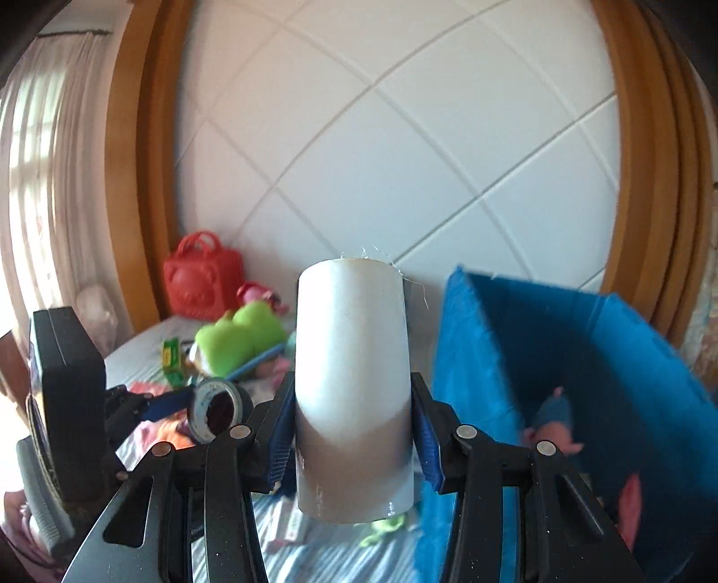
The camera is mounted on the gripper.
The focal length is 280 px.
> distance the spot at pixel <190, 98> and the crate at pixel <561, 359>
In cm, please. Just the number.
137.9
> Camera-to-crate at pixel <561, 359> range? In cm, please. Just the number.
47.9
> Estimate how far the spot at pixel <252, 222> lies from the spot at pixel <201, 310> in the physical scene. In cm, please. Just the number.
33.1
